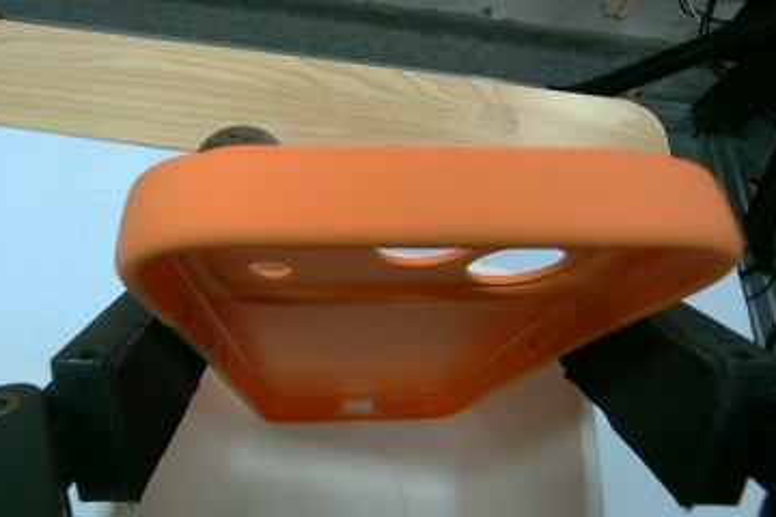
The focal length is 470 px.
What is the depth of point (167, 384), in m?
0.080
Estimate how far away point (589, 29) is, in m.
1.207
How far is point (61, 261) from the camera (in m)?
0.209
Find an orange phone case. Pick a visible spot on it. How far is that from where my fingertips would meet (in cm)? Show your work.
Where the fingertips would meet: pixel (378, 294), depth ≈ 11.2 cm
Orange phone case: pixel (281, 231), depth ≈ 4.6 cm
Ahead = object depth - fingertip depth = 4.6 - 11.2 = -6.6 cm
Right of the fingertips ≈ -1.5 cm
Down from the fingertips ≈ -1.1 cm
Straight-line distance = sqrt(ahead^2 + right^2 + down^2) = sqrt((-6.6)^2 + (-1.5)^2 + (-1.1)^2) = 6.9 cm
